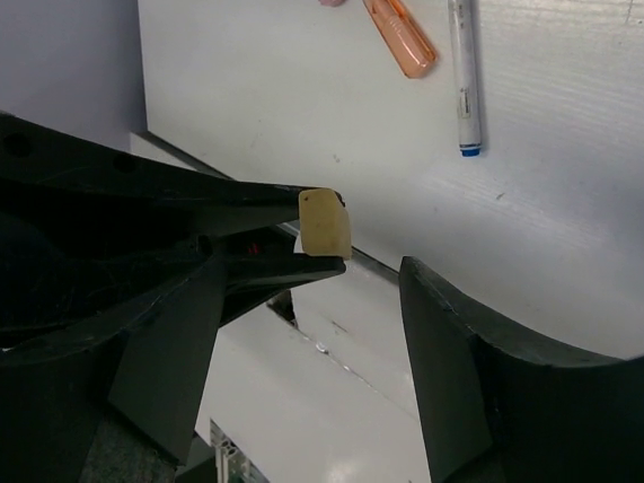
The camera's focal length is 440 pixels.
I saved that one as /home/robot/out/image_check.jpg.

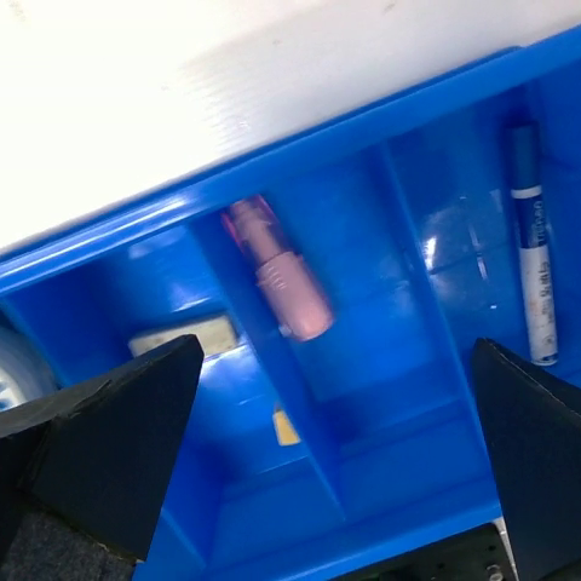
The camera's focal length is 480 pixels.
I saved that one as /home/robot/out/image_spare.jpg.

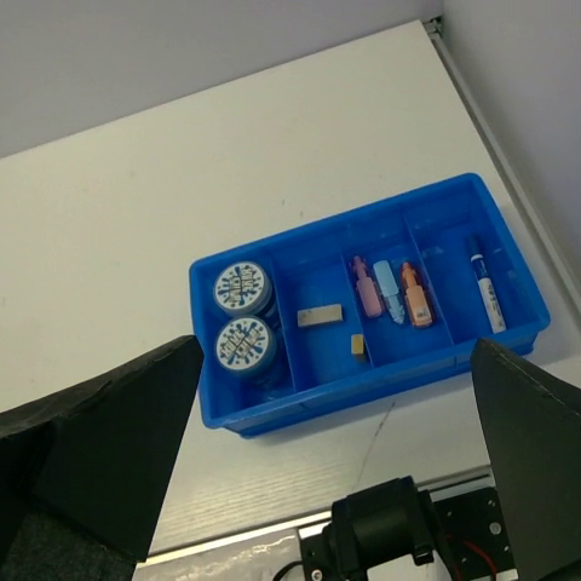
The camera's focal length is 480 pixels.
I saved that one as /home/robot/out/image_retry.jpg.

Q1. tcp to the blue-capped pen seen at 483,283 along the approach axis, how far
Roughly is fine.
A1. 270 mm

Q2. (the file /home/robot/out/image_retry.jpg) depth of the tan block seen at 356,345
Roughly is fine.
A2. 519 mm

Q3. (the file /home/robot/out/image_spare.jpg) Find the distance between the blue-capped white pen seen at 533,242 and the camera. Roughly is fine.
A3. 248 mm

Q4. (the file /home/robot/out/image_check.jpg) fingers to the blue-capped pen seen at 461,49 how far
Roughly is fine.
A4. 231 mm

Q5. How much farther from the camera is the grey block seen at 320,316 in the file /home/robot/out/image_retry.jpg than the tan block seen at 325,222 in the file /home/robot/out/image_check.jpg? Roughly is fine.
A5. 403 mm

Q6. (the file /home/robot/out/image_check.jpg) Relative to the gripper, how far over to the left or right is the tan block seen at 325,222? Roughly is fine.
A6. 5 mm to the right

